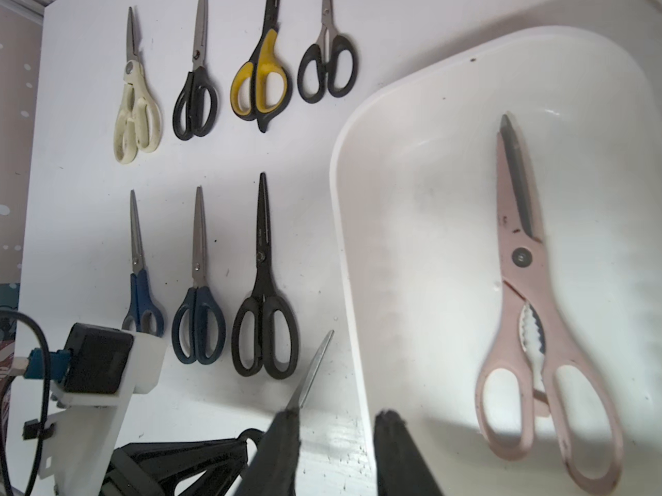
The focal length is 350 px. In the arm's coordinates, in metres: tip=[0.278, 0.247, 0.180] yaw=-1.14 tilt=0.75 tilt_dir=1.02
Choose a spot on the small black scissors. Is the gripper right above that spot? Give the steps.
Small black scissors: pixel (342, 44)
Going straight down, the gripper lands at: (440, 340)
Offset right in the picture ≈ -0.071 m
Offset up in the picture ≈ 0.225 m
Picture right, in the arm's axes = (cos(yaw), sin(yaw)) = (cos(-1.14), sin(-1.14)) = (0.418, -0.909)
Picture up, in the arm's axes = (-sin(yaw), cos(yaw)) = (0.909, 0.418)
Move = offset right * picture right + offset up * picture up = -0.071 * (0.418, -0.909) + 0.225 * (0.909, 0.418) = (0.175, 0.159) m
Target = tip + move = (0.278, 0.247) + (0.175, 0.159) = (0.453, 0.406) m
Length of the move = sqrt(0.175^2 + 0.159^2) = 0.236 m
Lined up (within 0.02 m)? 0.236 >= 0.02, so no
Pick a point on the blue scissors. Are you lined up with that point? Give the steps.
Blue scissors: pixel (198, 302)
Going straight down, the gripper lands at: (440, 340)
Offset right in the picture ≈ -0.225 m
Offset up in the picture ≈ 0.019 m
Picture right, in the arm's axes = (cos(yaw), sin(yaw)) = (cos(-1.14), sin(-1.14)) = (0.418, -0.909)
Picture up, in the arm's axes = (-sin(yaw), cos(yaw)) = (0.909, 0.418)
Move = offset right * picture right + offset up * picture up = -0.225 * (0.418, -0.909) + 0.019 * (0.909, 0.418) = (-0.077, 0.212) m
Target = tip + move = (0.278, 0.247) + (-0.077, 0.212) = (0.201, 0.459) m
Length of the move = sqrt((-0.077)^2 + 0.212^2) = 0.226 m
Lined up (within 0.02 m)? 0.226 >= 0.02, so no
